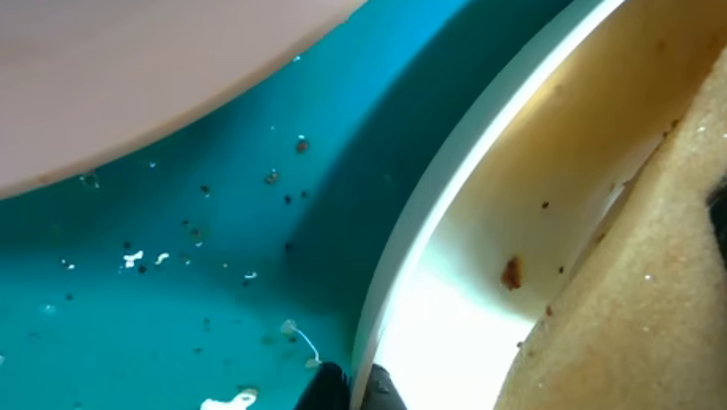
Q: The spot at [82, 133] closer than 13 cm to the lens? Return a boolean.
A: True
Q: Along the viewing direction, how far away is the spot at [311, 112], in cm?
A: 8.3 cm.
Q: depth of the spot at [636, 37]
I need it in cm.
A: 9.0 cm.
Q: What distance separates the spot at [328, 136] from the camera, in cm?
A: 8.6 cm.
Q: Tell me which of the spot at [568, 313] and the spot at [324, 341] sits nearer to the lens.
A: The spot at [568, 313].
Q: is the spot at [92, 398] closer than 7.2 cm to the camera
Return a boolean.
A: False
